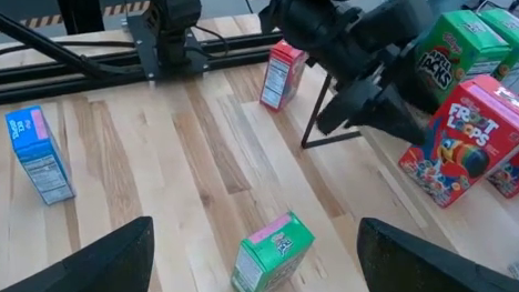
what length is the red cereal box at (x=475, y=141)
Use centimeters. Round it. 13 cm
What does the red cereal box at (x=475, y=141) measure across, in centimeters? Round it. 7 cm
How far away does the red cereal box at (x=475, y=141) sit from the point where this was shot, in centimeters? Round it. 33 cm
